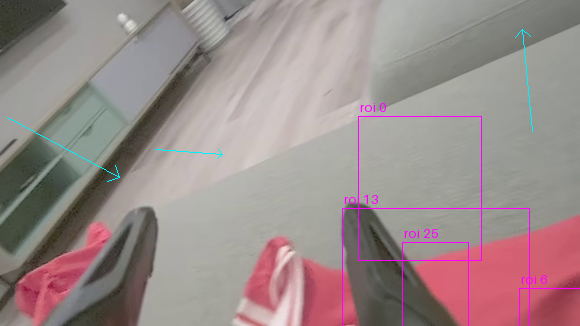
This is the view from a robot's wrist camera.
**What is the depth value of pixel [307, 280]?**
Approximately 0.26 meters

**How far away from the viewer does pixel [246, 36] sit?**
Approximately 3.23 meters

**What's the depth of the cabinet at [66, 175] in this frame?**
Approximately 2.20 meters

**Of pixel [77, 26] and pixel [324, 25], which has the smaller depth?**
Pixel [324, 25]

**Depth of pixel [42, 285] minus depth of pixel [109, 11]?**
Approximately -2.67 meters

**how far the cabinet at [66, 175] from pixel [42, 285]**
Approximately 1.90 meters

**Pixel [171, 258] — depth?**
Approximately 0.49 meters

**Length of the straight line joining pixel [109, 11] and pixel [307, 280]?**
Approximately 3.37 meters

